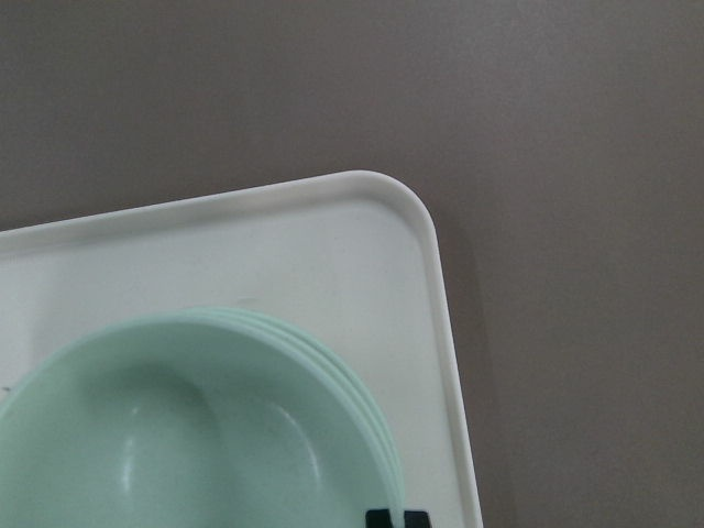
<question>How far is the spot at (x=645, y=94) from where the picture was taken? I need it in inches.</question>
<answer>Somewhere near 8.9 inches.</answer>
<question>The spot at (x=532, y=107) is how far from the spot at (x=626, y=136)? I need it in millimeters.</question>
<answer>Straight line: 43 millimeters.</answer>
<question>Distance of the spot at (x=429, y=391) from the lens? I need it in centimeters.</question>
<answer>Looks like 22.4 centimeters.</answer>
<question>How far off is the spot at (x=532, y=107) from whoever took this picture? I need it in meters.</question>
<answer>Roughly 0.231 meters from the viewpoint.</answer>
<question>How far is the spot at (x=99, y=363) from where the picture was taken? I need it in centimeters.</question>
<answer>The camera is 19.4 centimeters from the spot at (x=99, y=363).</answer>
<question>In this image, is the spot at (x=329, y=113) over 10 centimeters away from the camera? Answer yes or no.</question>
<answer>Yes</answer>
